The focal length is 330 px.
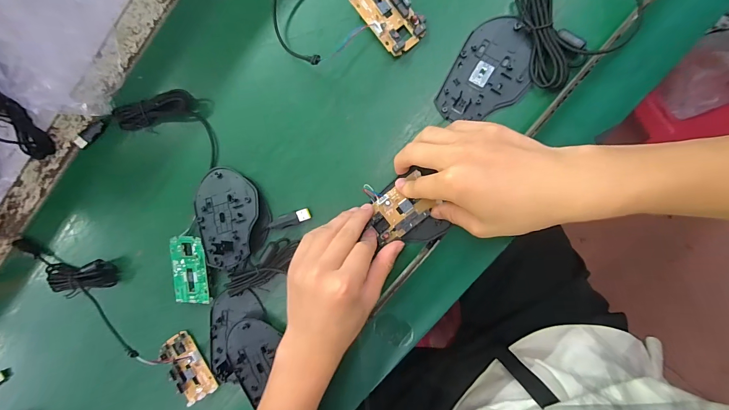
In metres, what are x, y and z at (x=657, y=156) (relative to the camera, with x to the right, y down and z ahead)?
(0.198, -0.033, 0.226)

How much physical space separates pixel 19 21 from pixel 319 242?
0.491m

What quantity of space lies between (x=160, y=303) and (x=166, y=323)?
2.6 cm

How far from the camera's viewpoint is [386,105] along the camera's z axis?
0.351 m

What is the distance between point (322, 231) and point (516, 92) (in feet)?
0.757

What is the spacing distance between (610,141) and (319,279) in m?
0.994

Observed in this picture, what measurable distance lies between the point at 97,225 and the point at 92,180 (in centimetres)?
5.8

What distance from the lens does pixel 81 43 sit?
1.356ft

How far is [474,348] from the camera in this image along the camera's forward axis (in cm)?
50.3

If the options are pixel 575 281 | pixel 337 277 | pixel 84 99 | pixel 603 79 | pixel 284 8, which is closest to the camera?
pixel 337 277

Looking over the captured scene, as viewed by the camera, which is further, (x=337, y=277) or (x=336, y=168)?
(x=336, y=168)

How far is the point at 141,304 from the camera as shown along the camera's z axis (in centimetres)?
42.6

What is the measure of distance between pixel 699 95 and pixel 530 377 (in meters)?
1.140

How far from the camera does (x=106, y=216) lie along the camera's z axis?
427 millimetres

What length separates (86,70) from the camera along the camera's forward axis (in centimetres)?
40.9

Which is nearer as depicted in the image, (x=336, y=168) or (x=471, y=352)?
(x=336, y=168)

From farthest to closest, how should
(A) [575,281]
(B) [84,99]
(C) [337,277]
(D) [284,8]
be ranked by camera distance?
1. (A) [575,281]
2. (B) [84,99]
3. (D) [284,8]
4. (C) [337,277]

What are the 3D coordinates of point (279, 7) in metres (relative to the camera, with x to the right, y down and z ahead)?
(-0.094, -0.218, 0.367)

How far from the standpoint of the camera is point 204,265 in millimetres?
380

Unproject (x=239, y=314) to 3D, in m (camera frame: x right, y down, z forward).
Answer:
(-0.147, 0.128, 0.391)

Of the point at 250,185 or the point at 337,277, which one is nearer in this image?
the point at 337,277

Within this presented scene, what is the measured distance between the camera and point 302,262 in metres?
0.301

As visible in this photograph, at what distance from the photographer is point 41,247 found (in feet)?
1.454
